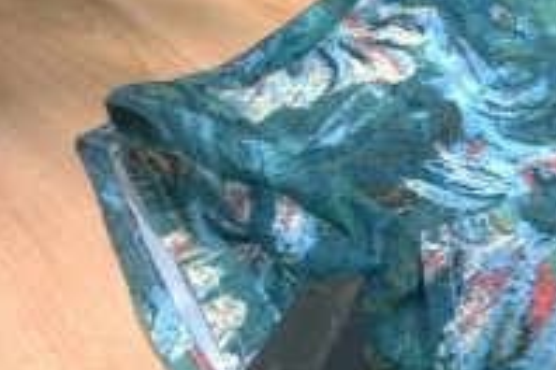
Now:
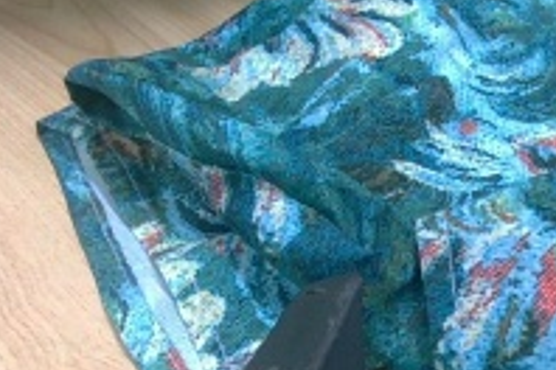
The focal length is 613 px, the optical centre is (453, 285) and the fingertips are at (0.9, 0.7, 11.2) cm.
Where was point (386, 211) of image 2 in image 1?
[395, 225]
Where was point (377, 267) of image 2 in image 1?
[385, 276]
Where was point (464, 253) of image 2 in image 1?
[464, 264]
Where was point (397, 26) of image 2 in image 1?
[410, 54]
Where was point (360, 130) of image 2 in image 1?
[374, 150]
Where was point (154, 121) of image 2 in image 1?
[184, 140]
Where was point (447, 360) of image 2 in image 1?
[447, 362]
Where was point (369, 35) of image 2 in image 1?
[384, 61]
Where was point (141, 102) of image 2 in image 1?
[174, 122]
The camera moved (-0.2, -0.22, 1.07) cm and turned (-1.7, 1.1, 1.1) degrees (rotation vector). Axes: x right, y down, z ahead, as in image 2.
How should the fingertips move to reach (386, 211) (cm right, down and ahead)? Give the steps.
Match in image 1: (395, 225)
Lens distortion: small
Without the rotation = (395, 225) rotated by (1.7, -1.1, -1.1) degrees = (382, 208)
Disparity in x = 382 - 386 = -4 px, too small to triangulate
Estimated depth ≈ 12.7 cm
Right of the camera = (x - centre x) * depth / focal length = (386 - 453) * 12.7 / 613 = -1.4 cm
Down from the camera = (y - centre y) * depth / focal length = (211 - 285) * 12.7 / 613 = -1.5 cm
From the fingertips = (right, down, depth) - fingertips = (-1.4, -1.5, 12.7) - (0.9, 0.7, 11.2) = (-2.3, -2.2, 1.5) cm
Between the fingers? no
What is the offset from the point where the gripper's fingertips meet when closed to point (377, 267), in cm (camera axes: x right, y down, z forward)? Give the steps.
Match in image 1: (385, 276)
Lens distortion: small
Without the rotation = (385, 276) rotated by (1.7, -1.1, -1.1) degrees = (373, 259)
Disparity in y = 259 - 267 = -8 px, too small to triangulate
Estimated depth ≈ 12.2 cm
Right of the camera = (x - centre x) * depth / focal length = (377 - 453) * 12.2 / 613 = -1.5 cm
Down from the camera = (y - centre y) * depth / focal length = (267 - 285) * 12.2 / 613 = -0.4 cm
From the fingertips = (right, down, depth) - fingertips = (-1.5, -0.4, 12.2) - (0.9, 0.7, 11.2) = (-2.4, -1.1, 1.0) cm
Between the fingers? maybe
